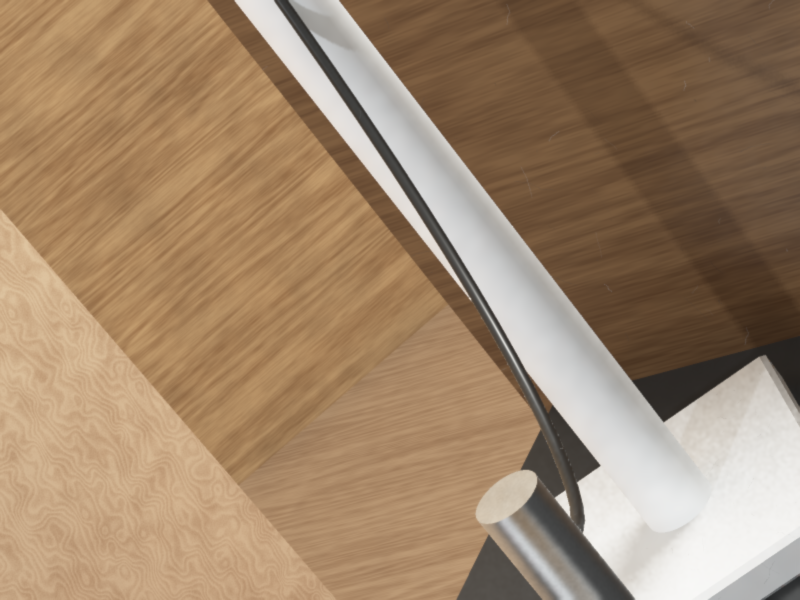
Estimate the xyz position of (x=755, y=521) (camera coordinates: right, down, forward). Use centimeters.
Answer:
(11.3, 7.0, 96.3)

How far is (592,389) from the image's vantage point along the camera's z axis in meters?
0.963

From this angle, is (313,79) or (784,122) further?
(784,122)

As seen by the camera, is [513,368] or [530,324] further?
[530,324]

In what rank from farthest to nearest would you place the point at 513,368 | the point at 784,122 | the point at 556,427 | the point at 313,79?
1. the point at 556,427
2. the point at 784,122
3. the point at 313,79
4. the point at 513,368

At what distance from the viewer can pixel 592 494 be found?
1.037 meters

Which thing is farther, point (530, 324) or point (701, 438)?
point (701, 438)

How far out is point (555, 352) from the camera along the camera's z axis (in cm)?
95.5

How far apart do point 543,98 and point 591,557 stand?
0.366m

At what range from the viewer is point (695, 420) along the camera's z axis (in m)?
1.033

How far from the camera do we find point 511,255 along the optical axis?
3.093 feet

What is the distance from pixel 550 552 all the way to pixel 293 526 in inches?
91.40

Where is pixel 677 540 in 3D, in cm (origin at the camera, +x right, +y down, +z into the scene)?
(9.0, 7.8, 98.2)

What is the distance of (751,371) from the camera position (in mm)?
1035

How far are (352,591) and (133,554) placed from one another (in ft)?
5.266

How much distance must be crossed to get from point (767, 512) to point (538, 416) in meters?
0.160

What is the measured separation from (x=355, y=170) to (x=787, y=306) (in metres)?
0.163

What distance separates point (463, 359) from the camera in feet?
9.999

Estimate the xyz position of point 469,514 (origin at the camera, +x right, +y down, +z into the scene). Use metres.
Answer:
(0.064, 0.198, 2.799)

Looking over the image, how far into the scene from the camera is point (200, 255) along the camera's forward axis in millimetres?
3064

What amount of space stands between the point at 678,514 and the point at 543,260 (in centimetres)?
13.9

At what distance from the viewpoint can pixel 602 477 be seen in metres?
1.042

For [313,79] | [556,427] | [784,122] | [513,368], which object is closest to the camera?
[513,368]
